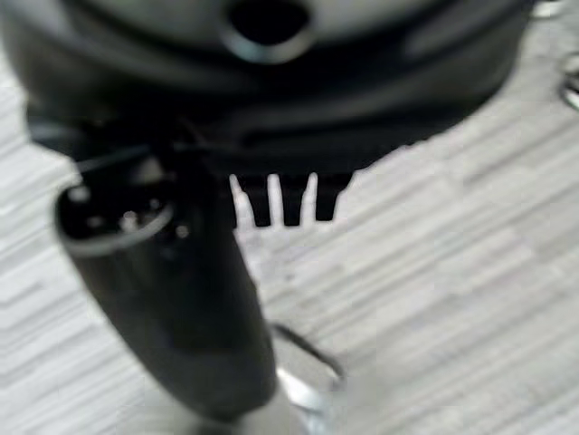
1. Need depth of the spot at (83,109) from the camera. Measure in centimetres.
5.6 cm
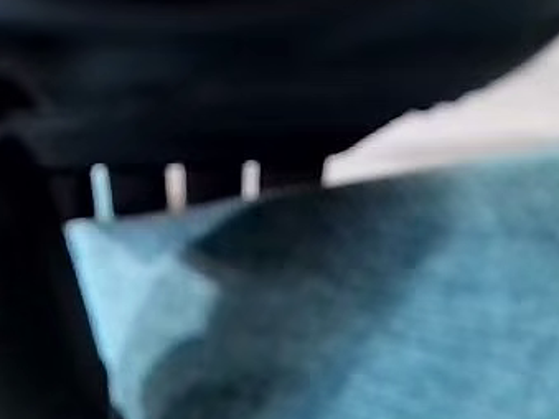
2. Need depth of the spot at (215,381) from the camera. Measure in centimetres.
13.0 cm
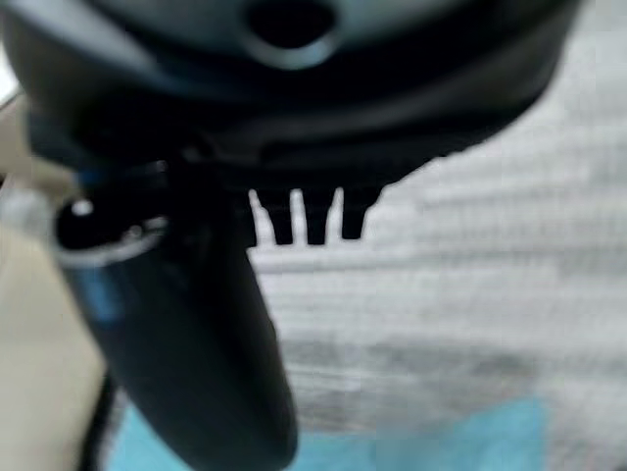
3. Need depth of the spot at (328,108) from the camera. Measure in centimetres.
5.5 cm
